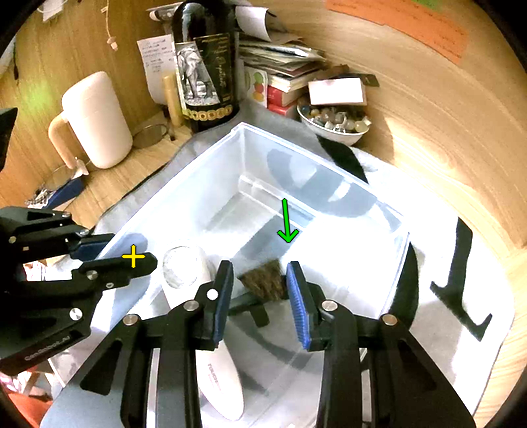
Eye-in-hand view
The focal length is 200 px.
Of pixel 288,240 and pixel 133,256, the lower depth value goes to pixel 133,256.
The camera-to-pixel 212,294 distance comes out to 9 centimetres.
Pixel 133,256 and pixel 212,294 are 6 centimetres apart.
